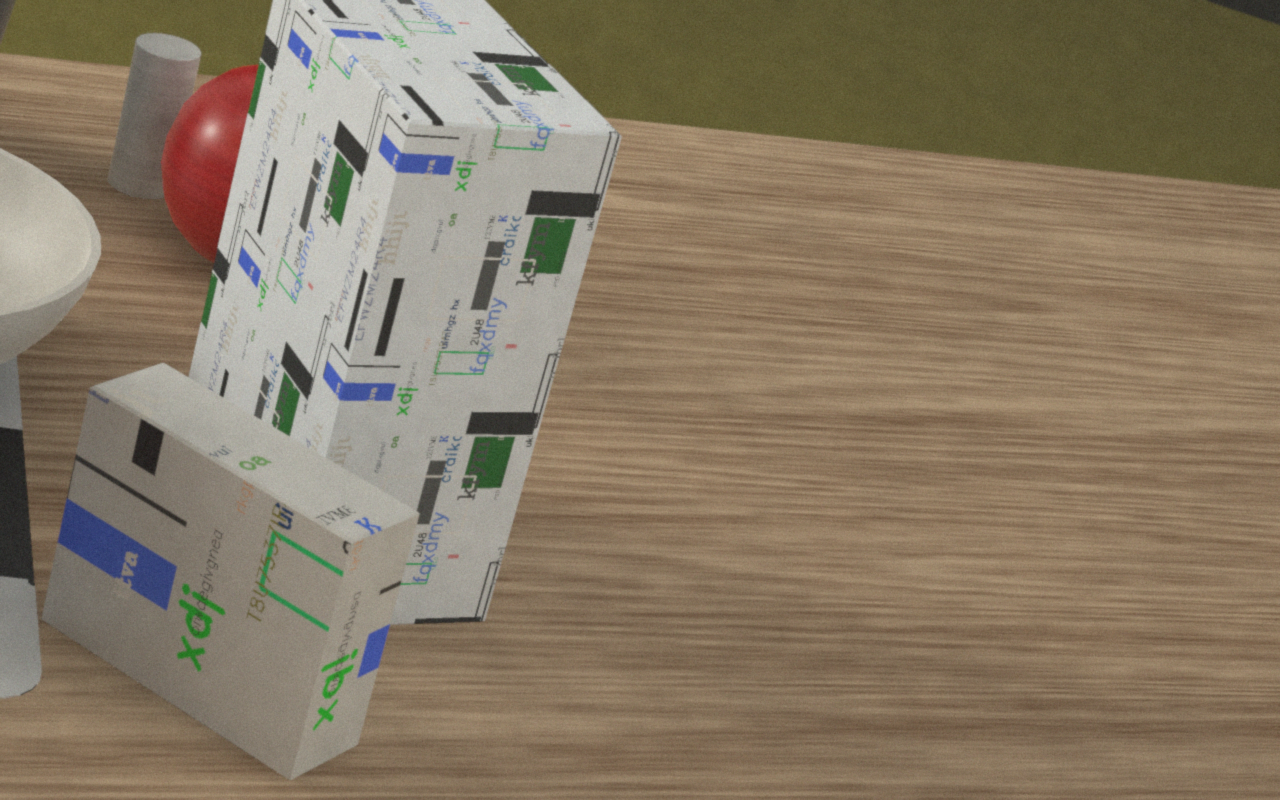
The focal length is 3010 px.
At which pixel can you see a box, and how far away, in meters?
(227, 567), 0.767 meters

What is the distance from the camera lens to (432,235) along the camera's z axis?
2.603 feet

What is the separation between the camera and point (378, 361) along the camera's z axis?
0.81 meters

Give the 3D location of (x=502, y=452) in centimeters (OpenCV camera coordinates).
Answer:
(-3.8, 1.5, 84.1)

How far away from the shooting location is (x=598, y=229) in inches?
45.52

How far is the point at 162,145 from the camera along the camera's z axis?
106.2cm

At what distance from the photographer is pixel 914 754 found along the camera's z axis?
0.87 metres

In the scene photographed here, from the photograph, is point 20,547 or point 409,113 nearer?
point 409,113

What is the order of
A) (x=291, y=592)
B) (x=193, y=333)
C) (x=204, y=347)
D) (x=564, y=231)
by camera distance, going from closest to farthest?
(x=291, y=592), (x=564, y=231), (x=204, y=347), (x=193, y=333)

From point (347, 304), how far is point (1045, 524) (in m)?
0.32

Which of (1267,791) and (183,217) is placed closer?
(1267,791)

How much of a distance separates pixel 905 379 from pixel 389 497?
14.85 inches

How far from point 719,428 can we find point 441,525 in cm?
20.3

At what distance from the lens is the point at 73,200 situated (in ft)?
3.09

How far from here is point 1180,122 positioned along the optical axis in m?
3.55

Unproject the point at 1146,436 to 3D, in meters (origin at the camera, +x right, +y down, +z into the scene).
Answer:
(0.188, 0.014, 1.119)

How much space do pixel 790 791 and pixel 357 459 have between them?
151 millimetres

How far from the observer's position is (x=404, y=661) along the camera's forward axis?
2.756ft
